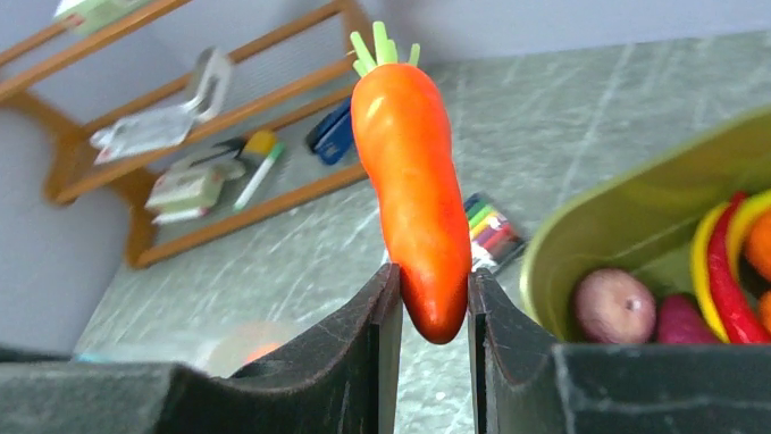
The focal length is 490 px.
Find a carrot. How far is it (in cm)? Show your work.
Position in the image: (399, 114)
Edge pixels: (376, 193), (454, 169)
Size in the image = sqrt((454 - 376)**2 + (193 - 169)**2) = 82 px
True size ~ 2.6 cm
Depth = focal length * true size / size in the image = 490 * 2.6 / 82 = 15.5 cm
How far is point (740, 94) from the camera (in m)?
0.56
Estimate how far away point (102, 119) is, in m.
0.73
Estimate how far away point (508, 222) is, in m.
0.58
